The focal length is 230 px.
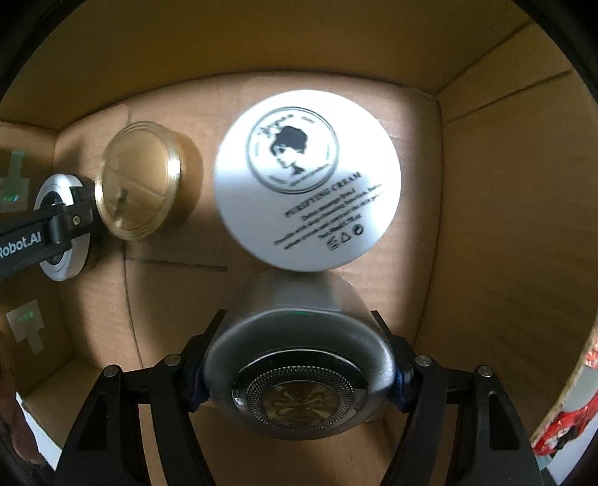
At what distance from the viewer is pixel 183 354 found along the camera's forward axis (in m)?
0.076

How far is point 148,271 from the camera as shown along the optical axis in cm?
12.9

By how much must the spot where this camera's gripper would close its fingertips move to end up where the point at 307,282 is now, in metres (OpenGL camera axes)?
(0.003, 0.026, 0.042)

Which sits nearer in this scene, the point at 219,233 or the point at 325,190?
the point at 325,190

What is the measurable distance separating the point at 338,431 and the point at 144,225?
133 mm

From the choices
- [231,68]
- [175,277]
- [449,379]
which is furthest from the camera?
[175,277]

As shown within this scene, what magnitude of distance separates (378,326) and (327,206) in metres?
0.045

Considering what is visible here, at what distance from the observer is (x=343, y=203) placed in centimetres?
7.6

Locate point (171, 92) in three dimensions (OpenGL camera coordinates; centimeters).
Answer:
(-7.9, 10.1, -10.2)

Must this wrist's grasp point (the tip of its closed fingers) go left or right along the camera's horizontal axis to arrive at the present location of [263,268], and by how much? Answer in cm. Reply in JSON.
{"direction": "left", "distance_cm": 2.0}

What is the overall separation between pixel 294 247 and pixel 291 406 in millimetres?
58

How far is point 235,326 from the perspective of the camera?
0.068 meters

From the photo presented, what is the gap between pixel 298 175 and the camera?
0.075 m

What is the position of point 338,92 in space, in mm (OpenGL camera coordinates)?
(22, 88, -102)

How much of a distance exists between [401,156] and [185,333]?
0.173 meters

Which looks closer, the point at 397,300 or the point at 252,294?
the point at 252,294

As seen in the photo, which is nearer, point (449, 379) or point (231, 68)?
point (449, 379)

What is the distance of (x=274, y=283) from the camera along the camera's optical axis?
0.290 ft

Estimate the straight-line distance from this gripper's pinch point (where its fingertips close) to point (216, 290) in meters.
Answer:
0.051

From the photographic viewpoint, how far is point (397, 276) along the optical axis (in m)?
0.123

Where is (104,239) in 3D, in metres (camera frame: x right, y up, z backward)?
(-0.140, 0.011, -0.124)

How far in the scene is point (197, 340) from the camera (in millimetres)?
85

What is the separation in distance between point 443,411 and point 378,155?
0.085 metres

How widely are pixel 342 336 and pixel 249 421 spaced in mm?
55

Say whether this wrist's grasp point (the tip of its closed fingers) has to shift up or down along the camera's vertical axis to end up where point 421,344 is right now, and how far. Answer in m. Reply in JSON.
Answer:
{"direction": "down", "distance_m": 0.022}

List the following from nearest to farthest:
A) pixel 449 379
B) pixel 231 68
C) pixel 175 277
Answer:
pixel 449 379
pixel 231 68
pixel 175 277

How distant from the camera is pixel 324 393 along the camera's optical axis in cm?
6.8
